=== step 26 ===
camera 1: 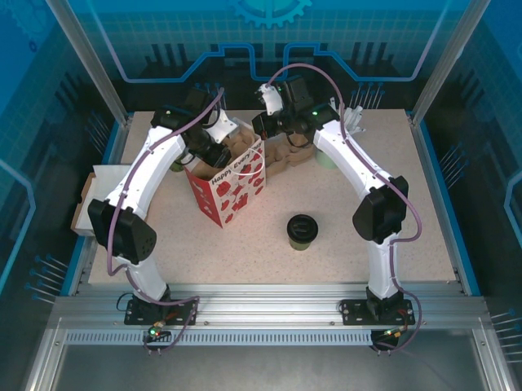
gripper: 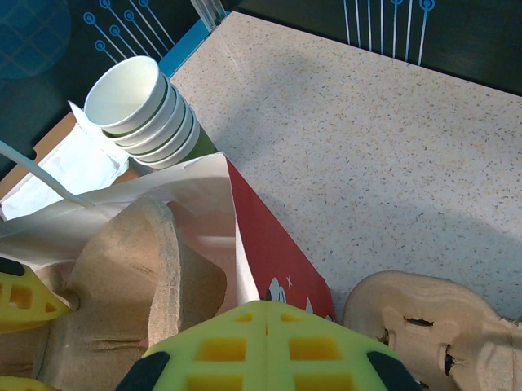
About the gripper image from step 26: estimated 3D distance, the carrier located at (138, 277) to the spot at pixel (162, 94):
20.7 centimeters.
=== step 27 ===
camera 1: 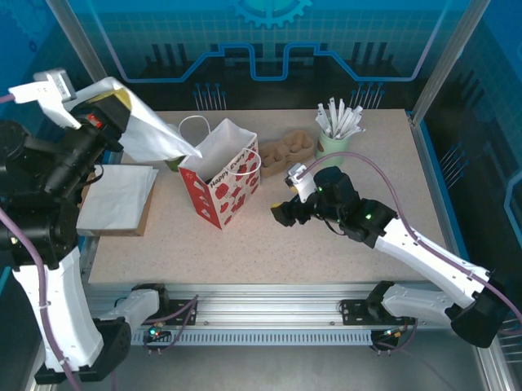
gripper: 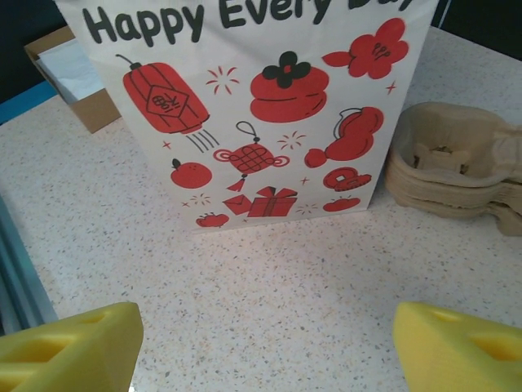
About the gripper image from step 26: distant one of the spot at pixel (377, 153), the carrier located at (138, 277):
The spot at pixel (377, 153).
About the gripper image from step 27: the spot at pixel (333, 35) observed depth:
18.9 centimeters.
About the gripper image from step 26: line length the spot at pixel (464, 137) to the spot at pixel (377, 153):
9.5 centimeters.
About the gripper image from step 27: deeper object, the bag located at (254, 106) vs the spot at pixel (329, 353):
The spot at pixel (329, 353).
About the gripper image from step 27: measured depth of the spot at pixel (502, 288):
31.3 centimeters.
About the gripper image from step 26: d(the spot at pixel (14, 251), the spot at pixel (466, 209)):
38.1 centimeters.
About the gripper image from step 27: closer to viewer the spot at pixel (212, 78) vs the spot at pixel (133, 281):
The spot at pixel (212, 78).
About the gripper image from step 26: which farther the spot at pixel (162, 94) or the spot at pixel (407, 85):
The spot at pixel (407, 85).
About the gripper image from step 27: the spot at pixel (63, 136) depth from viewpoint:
49.4 centimeters.
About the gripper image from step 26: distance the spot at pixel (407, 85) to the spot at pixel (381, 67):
4.9 centimeters.
